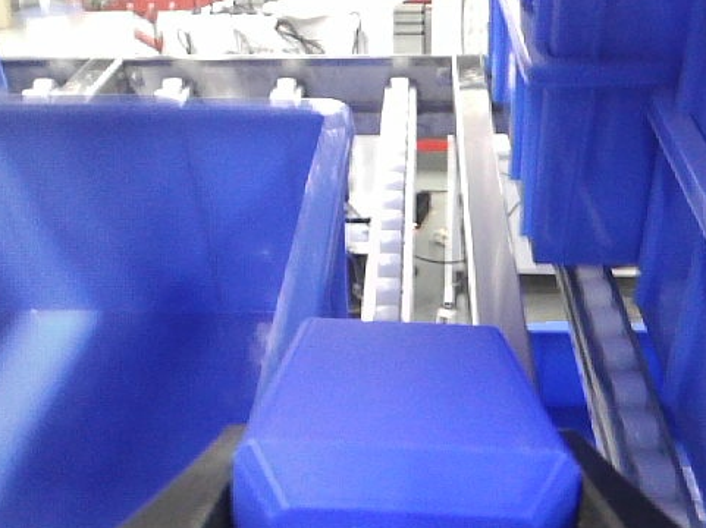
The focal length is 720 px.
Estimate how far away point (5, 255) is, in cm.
53.5
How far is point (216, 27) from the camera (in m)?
1.416
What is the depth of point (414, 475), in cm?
8.8
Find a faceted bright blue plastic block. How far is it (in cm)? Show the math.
Pixel: (407, 481)
Edges: (234, 493), (574, 508)
Span in pixels = sqrt((574 - 234)^2 + (508 - 493)^2) = 340 px
Real span ≈ 4.4 cm
Distance from the camera = focal length * real span / span in pixels = 720 * 4.4 / 340 = 9.3 cm
